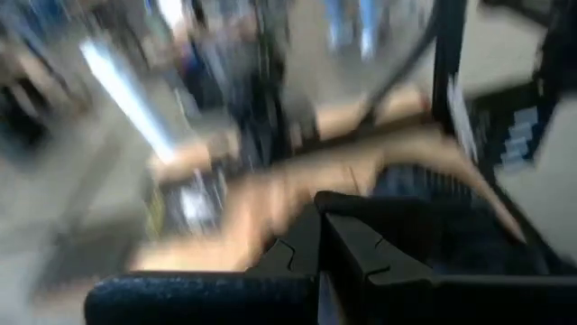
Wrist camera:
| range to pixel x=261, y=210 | 58.2 centimeters. |
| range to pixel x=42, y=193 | 218.3 centimeters. |
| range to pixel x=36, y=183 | 228.3 centimeters. |
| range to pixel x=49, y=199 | 211.5 centimeters. |
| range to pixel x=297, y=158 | 65.5 centimeters. |
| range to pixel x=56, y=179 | 226.9 centimeters. |
